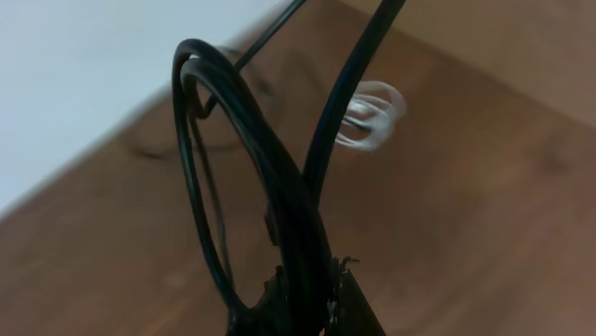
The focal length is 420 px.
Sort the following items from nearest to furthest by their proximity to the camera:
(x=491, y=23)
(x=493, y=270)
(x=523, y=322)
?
(x=523, y=322)
(x=493, y=270)
(x=491, y=23)

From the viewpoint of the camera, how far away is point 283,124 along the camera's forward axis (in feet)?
2.190

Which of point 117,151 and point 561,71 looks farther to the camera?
point 117,151

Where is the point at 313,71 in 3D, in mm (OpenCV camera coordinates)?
(27, -166, 718)

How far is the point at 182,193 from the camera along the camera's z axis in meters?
0.637

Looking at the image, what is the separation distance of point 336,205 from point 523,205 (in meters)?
0.235

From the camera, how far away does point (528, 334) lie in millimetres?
442

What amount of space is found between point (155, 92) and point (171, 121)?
6.3 cm

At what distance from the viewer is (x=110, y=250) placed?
0.610m

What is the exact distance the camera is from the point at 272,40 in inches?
30.82

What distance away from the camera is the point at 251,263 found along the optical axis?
552 millimetres

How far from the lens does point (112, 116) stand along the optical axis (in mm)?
702

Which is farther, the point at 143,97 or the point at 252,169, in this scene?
the point at 143,97

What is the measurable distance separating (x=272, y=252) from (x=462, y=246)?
24.0 centimetres

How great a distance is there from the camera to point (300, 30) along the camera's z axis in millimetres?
781

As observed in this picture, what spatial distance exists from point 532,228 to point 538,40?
0.248 metres

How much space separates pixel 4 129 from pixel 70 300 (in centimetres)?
26.0

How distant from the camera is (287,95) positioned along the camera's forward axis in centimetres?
69.9

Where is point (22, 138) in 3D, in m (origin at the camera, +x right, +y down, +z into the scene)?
(-0.408, -0.044, 0.620)

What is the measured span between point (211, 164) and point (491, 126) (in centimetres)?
41.8

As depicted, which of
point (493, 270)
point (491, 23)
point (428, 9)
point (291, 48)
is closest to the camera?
point (493, 270)

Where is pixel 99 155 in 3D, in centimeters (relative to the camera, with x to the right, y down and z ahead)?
(-33.9, -2.2, 71.7)

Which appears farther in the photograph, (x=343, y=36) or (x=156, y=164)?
(x=343, y=36)
